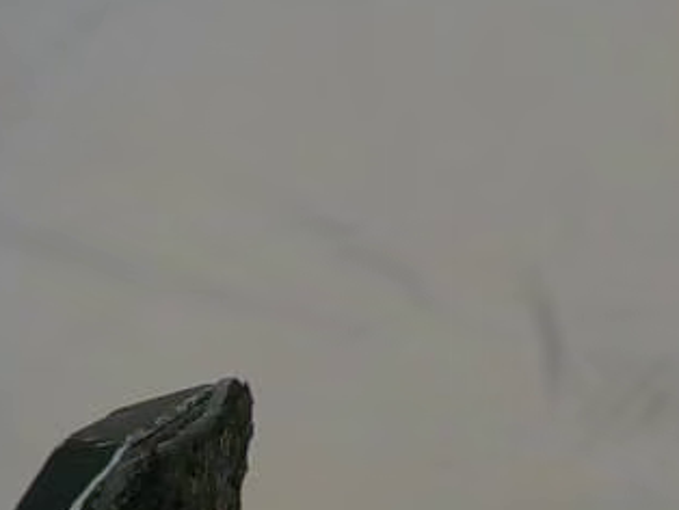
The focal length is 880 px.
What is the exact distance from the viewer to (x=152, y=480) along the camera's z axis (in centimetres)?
7.7

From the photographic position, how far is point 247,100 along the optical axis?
0.343 metres

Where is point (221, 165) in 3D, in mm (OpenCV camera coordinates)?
(-40, -31, 317)

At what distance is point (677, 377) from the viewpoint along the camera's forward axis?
0.213 meters

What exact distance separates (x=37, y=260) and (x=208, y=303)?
69 mm

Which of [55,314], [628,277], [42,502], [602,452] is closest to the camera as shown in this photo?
[42,502]

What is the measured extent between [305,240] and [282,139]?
2.21 inches

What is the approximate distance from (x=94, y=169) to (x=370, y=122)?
0.102 meters

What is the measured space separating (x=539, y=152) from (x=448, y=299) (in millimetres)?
67

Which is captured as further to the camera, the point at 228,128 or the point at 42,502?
the point at 228,128

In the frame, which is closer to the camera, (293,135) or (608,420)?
(608,420)

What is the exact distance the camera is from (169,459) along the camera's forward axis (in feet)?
0.268

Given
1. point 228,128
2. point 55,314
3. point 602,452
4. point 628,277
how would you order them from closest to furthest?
point 602,452, point 628,277, point 55,314, point 228,128

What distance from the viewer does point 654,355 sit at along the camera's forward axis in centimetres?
21.9

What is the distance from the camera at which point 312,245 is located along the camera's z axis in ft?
0.909

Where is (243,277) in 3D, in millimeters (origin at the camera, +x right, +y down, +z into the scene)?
(-29, 7, 274)

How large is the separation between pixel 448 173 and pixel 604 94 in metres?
0.064

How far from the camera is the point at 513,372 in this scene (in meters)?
0.226

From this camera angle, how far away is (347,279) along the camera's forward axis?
26.3 centimetres

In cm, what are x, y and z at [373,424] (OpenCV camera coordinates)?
(0.9, 4.4, 22.5)

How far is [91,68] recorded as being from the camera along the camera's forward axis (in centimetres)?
38.8

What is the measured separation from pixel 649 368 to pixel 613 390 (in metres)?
0.012

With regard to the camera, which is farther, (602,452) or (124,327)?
(124,327)
